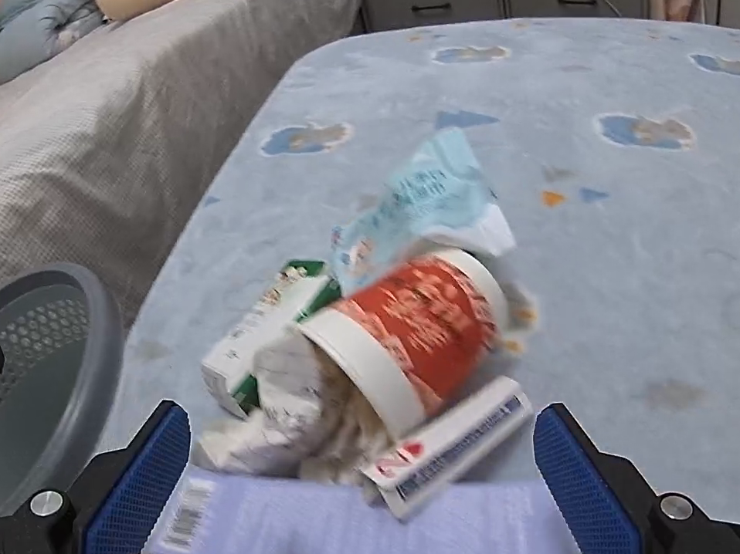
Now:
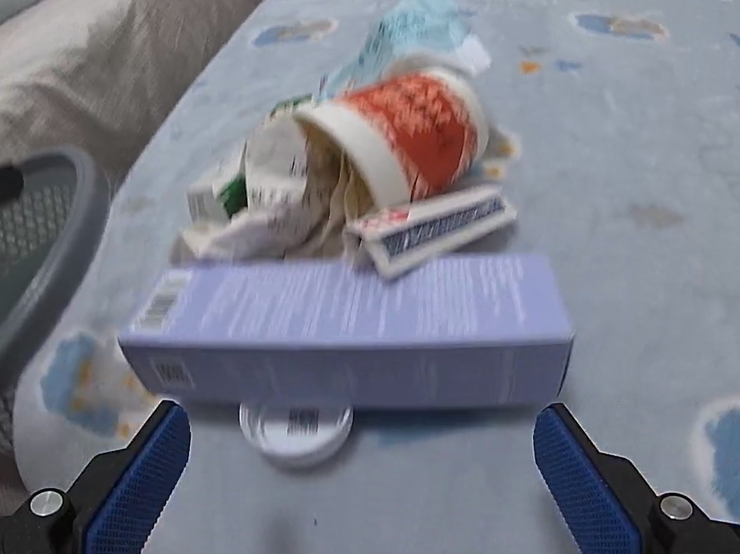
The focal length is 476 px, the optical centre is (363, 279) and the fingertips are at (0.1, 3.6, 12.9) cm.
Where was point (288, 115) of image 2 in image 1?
[299, 330]
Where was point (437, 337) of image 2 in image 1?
out of view
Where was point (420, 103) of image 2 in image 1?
[437, 310]
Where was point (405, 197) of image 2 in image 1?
[419, 420]
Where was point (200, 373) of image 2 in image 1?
out of view
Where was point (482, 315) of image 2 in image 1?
out of view
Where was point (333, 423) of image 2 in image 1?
out of view
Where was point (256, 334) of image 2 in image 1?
out of view
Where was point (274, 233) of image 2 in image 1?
[290, 451]
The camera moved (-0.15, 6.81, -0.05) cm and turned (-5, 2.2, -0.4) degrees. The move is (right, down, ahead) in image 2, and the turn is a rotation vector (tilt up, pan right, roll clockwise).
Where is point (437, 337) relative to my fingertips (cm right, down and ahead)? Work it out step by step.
Match in image 1: out of view, so can't triangulate
Depth ≈ 13.4 cm
Right of the camera = (x - centre x) · depth / focal length = (437 - 363) · 13.4 / 476 = 2.1 cm
Down from the camera = (y - centre y) · depth / focal length = (337 - 279) · 13.4 / 476 = 1.6 cm
Offset = (right, down, depth) - fingertips = (2.1, 1.6, 13.4) - (0.1, 3.6, 12.9) = (2.0, -2.0, 0.5) cm
Between the fingers? maybe
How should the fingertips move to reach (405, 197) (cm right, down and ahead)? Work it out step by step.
Match in image 1: (419, 420)
Lens distortion: small
Corrected for the turn = (419, 420) rotated by (5, -2.2, 0.4) degrees = (399, 376)
Shift in y = 376 - 197 = 179 px
Pixels from centre = 376 - 279 = 97 px
Depth = (focal length · move down - pixels from centre · move ahead) / shift = (476 · 6.81 - 97 · (-0.05)) / 179 = (3241.56 - (-4.85)) / 179 = 3246.41 / 179 = 18.1 cm
Right of the camera = (x - centre x) · depth / focal length = (405 - 363) · 18.1 / 476 = 1.6 cm
Down from the camera = (y - centre y) · depth / focal length = (197 - 279) · 18.1 / 476 = -3.1 cm
Offset = (right, down, depth) - fingertips = (1.6, -3.1, 18.1) - (0.1, 3.6, 12.9) = (1.5, -6.7, 5.2) cm
Between the fingers? no
